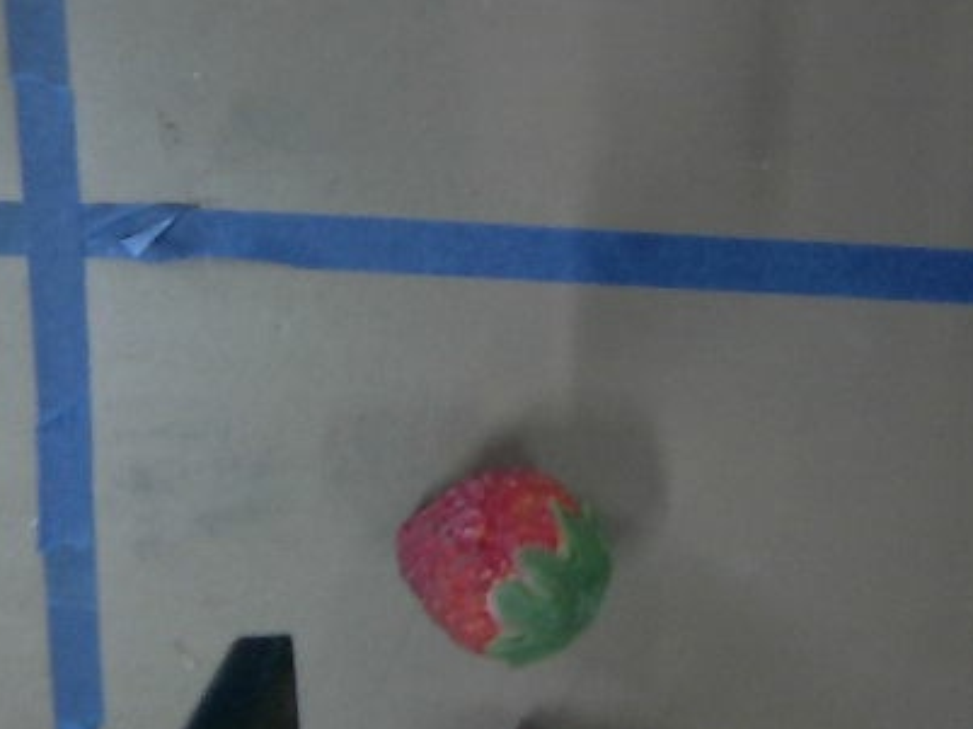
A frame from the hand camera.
how far away is the strawberry at x=507, y=563 from the camera in this shot
(in inches)
I'd say 7.2in.
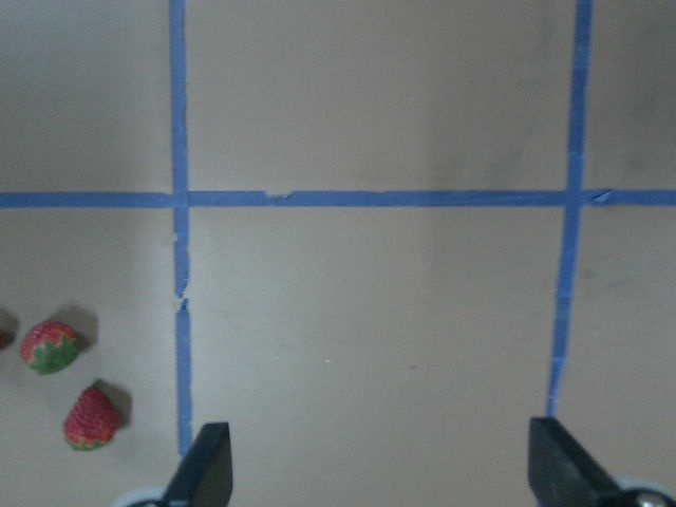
how far away is the strawberry at x=50, y=349 from the camera in this shot
(in inches)
I'd say 11.7in.
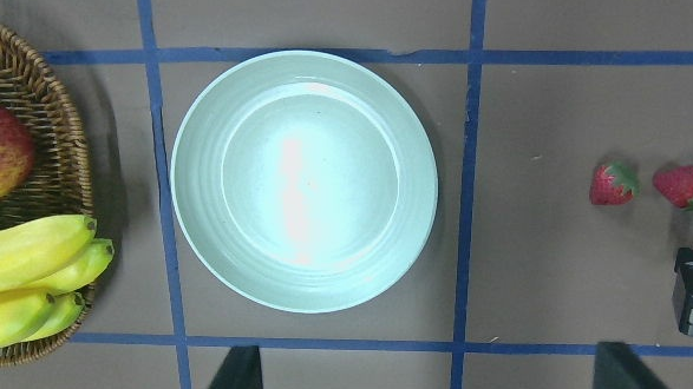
how far away is the strawberry at x=686, y=186 from the camera in this shot
(in inches)
I'd say 15.4in.
